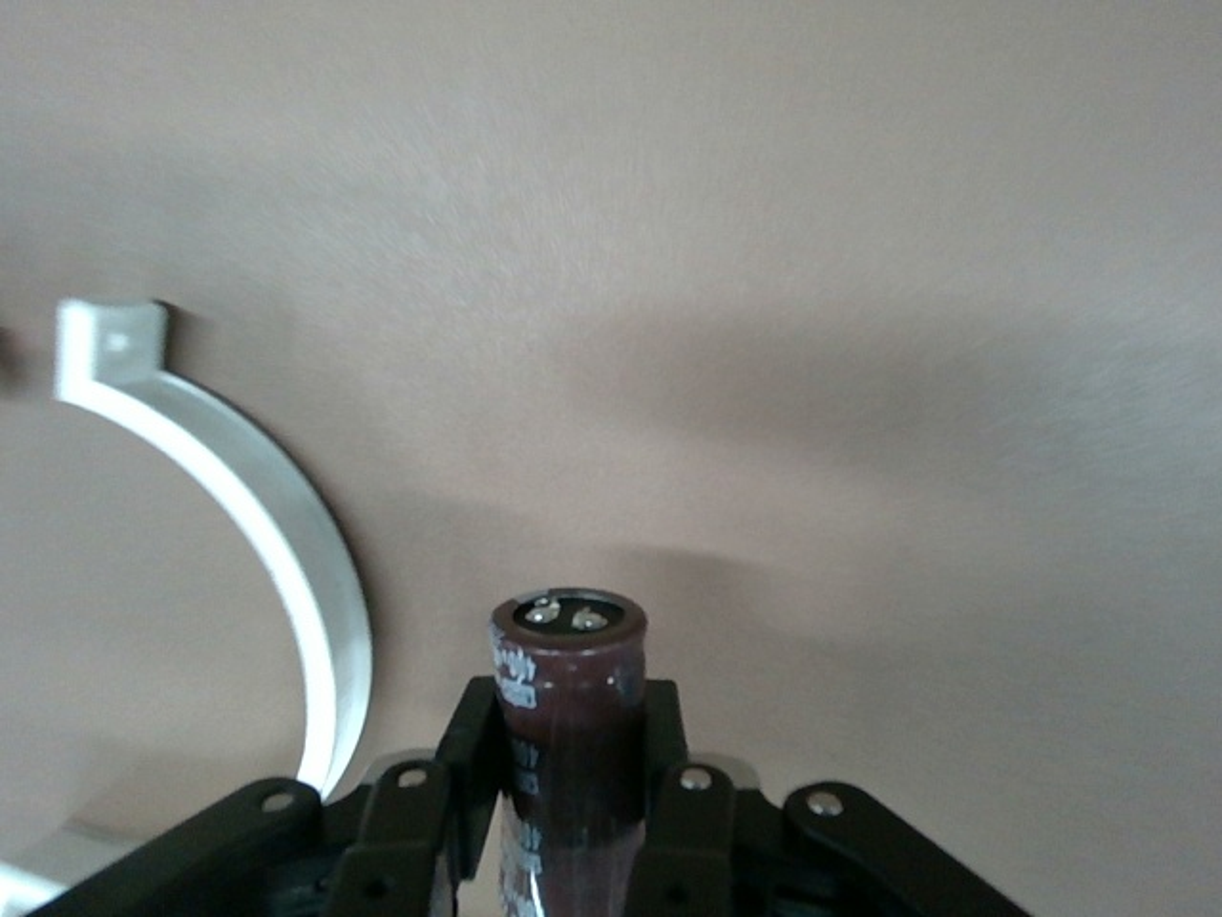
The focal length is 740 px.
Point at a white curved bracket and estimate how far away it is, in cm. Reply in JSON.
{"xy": [287, 554], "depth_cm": 18.4}
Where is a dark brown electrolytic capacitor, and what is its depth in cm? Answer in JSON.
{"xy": [566, 681], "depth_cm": 12.8}
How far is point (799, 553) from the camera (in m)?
0.19
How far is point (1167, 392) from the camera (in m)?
0.17
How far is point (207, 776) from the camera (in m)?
0.23
